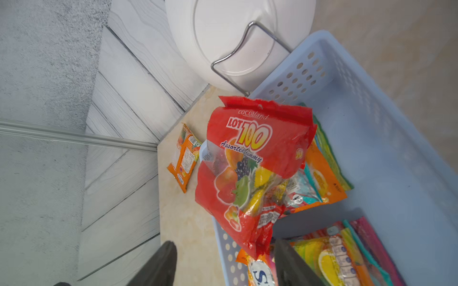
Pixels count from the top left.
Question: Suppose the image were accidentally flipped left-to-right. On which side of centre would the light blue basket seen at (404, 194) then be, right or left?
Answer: Left.

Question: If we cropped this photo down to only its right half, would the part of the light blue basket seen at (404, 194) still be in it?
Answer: Yes.

